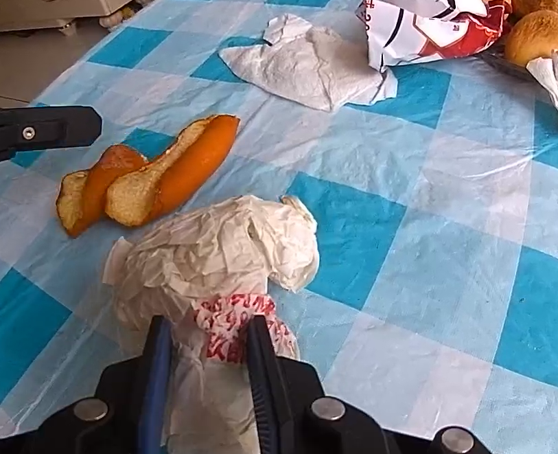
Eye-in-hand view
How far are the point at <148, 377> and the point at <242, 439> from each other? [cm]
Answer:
approx. 3.6 centimetres
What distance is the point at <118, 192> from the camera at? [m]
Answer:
approx. 0.182 metres
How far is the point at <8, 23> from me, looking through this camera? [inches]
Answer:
approx. 59.8 inches
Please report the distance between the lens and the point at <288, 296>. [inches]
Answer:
approx. 6.4 inches
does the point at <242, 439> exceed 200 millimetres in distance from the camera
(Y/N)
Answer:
N
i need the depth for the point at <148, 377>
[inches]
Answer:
approx. 3.3 inches
